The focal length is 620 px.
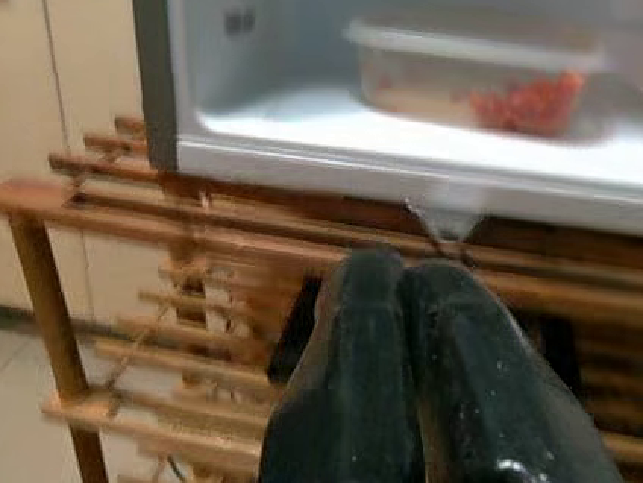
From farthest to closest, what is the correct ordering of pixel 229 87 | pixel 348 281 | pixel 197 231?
pixel 229 87 → pixel 197 231 → pixel 348 281

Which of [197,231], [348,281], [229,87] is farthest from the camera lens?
[229,87]

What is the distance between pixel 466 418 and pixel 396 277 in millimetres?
27

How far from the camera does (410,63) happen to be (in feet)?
1.417

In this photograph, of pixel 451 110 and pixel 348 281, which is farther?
pixel 451 110

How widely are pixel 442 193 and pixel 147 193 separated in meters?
0.209

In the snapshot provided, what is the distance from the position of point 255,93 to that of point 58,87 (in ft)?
1.858

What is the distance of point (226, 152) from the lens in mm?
418

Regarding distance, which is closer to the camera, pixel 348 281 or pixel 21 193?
pixel 348 281

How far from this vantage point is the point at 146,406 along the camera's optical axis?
51.2cm

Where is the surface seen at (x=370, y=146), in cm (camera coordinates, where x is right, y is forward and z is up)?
(3.3, 41.4, 6.5)

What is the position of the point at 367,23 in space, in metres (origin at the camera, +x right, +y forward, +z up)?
(0.033, 0.441, 0.158)

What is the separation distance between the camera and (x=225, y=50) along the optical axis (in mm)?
476

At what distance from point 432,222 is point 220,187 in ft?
0.496

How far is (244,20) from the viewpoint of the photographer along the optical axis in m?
0.503

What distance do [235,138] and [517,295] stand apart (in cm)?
21.2

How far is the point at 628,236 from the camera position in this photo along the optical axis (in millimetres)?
392

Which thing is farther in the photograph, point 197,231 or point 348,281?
point 197,231

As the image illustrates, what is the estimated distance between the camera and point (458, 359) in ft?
0.218

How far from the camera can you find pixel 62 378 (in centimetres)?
50.9

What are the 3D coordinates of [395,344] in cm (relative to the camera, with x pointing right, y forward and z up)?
(0.8, 7.1, -1.2)

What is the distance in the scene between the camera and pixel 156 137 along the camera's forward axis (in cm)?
43.2

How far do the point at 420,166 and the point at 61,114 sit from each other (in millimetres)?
730
